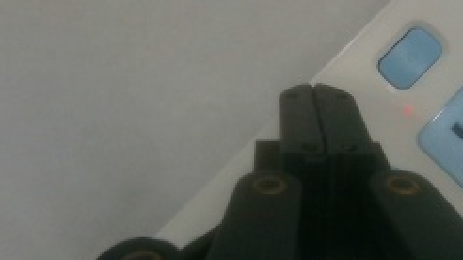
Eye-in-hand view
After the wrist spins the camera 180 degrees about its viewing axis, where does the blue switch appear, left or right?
left
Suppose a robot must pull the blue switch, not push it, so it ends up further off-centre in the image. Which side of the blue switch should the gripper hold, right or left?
right
